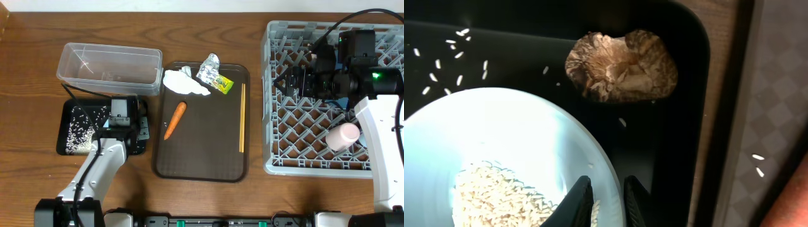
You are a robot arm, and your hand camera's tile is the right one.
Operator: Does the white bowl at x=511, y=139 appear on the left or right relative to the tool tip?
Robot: Left
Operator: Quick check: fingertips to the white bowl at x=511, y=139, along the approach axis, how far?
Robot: 2.5 cm
